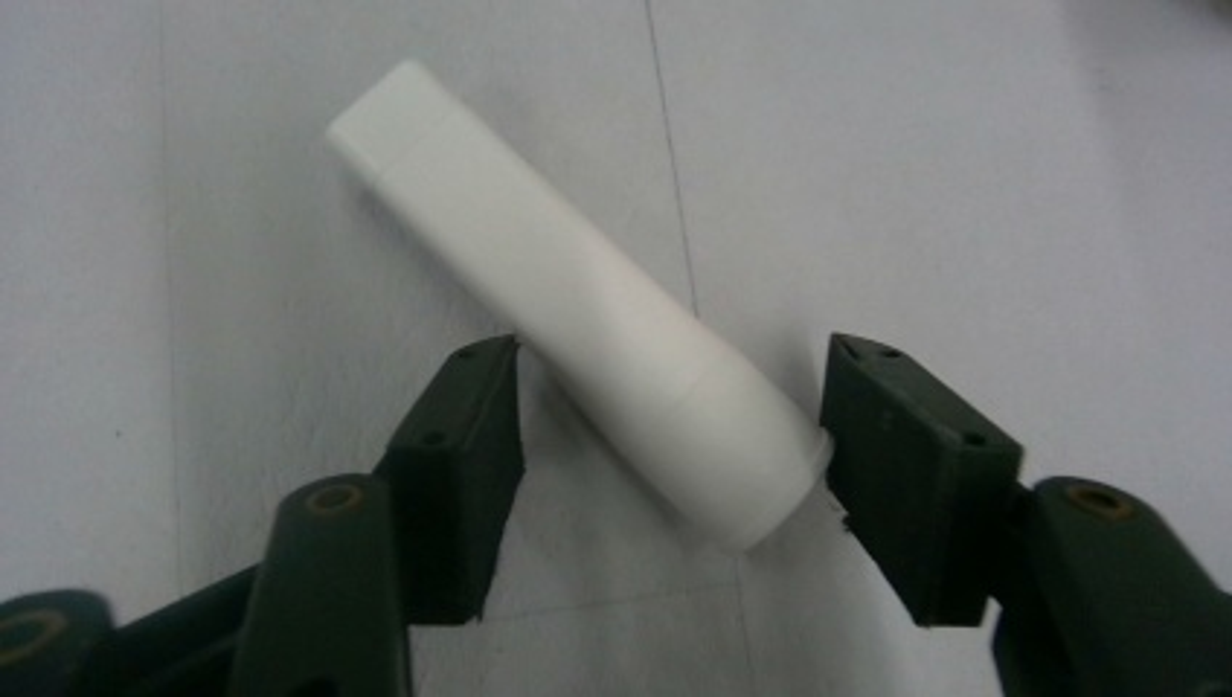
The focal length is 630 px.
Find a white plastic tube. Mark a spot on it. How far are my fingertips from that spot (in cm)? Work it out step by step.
Where the fingertips would meet: pixel (664, 384), depth ≈ 11.2 cm
White plastic tube: pixel (690, 413), depth ≈ 8.9 cm
Ahead = object depth - fingertip depth = 8.9 - 11.2 = -2.3 cm
Right of the fingertips ≈ 0.2 cm
Down from the fingertips ≈ 0.3 cm
Distance = √(ahead² + right² + down²) = √((-2.3)² + 0.2² + 0.3²) = 2.3 cm
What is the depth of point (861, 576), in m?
0.11
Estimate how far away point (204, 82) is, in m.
0.12
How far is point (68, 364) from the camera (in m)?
0.11
